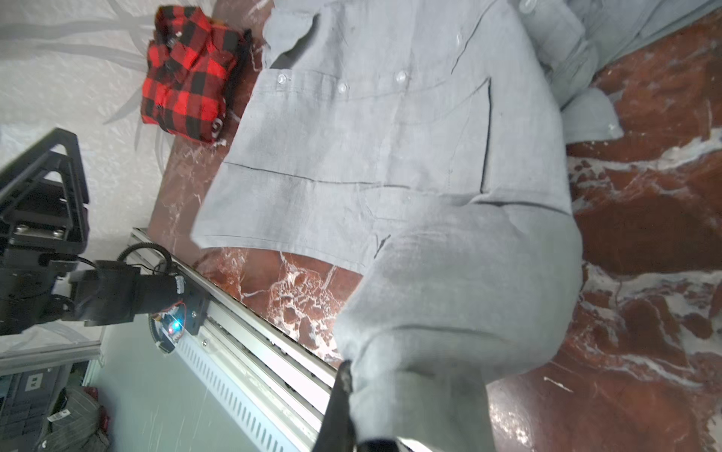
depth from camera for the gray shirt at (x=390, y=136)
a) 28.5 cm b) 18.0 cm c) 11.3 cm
a

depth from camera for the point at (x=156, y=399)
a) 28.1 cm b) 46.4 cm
b

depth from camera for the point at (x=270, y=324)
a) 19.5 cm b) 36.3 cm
b

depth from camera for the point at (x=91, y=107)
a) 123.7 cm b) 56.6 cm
b

